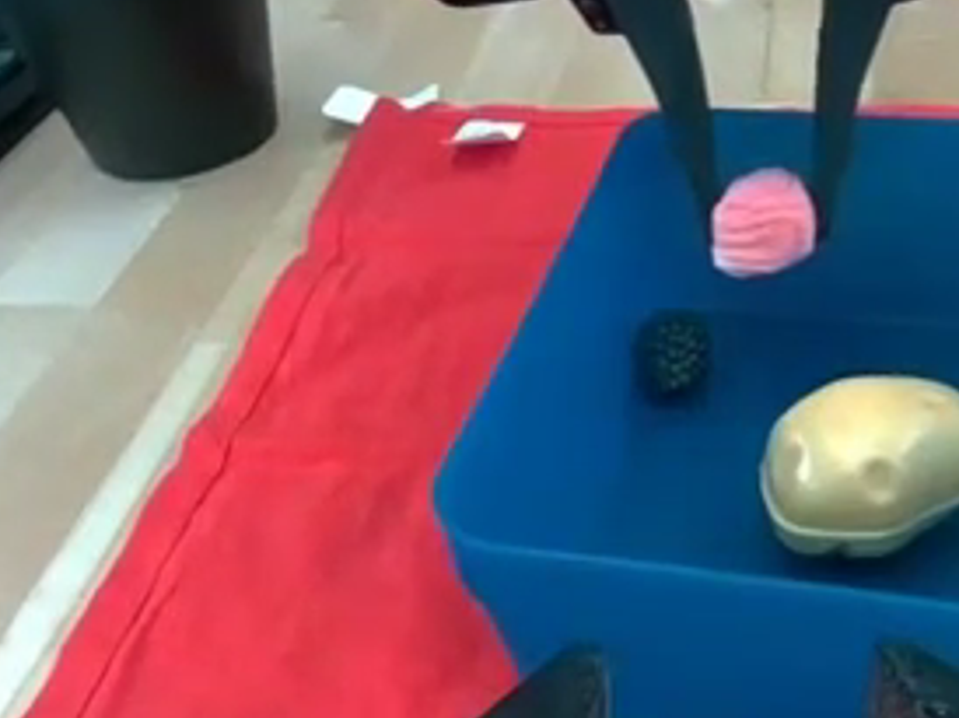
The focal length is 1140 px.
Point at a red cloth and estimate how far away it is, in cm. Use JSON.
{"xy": [285, 660], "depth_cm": 27.7}
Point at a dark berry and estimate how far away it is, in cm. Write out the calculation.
Location: (673, 334)
Edges: (672, 313), (672, 401)
Size in pixels = 401 - 313 = 88 px
Real size ≈ 2.7 cm
Depth = focal length * real size / size in pixels = 1140 * 2.7 / 88 = 35.0 cm
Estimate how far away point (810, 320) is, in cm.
36.5
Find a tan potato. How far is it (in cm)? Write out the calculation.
Location: (876, 457)
Edges: (875, 376), (875, 555)
Size in pixels = 555 - 376 = 179 px
Real size ≈ 4.4 cm
Depth = focal length * real size / size in pixels = 1140 * 4.4 / 179 = 28.0 cm
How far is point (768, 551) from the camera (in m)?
0.294
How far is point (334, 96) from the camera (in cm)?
50.9
